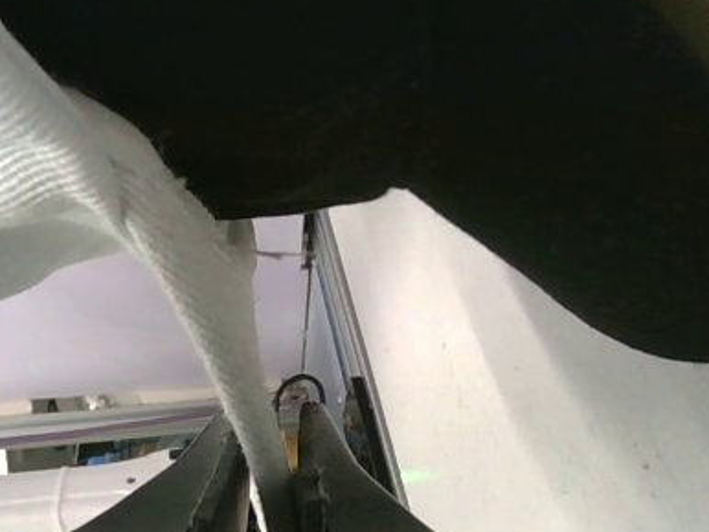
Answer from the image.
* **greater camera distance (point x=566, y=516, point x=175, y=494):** point x=566, y=516
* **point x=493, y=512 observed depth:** 13 in
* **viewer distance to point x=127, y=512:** 3 in
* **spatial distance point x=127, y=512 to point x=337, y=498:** 1 in
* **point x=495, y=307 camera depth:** 12 in
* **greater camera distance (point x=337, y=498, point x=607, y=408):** point x=607, y=408
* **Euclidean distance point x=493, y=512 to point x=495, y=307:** 4 in
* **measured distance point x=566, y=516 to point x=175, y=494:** 8 in
